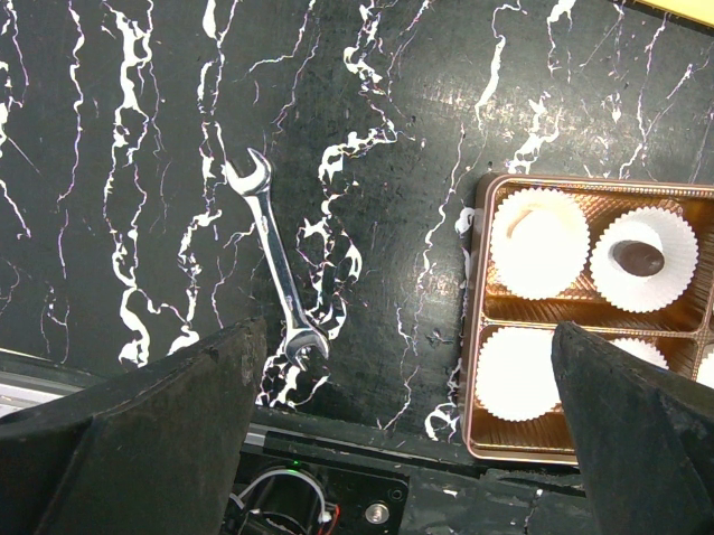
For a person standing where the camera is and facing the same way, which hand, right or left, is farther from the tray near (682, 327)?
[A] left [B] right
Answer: [A] left
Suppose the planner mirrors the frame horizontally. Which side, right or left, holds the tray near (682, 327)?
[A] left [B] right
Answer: [A] left
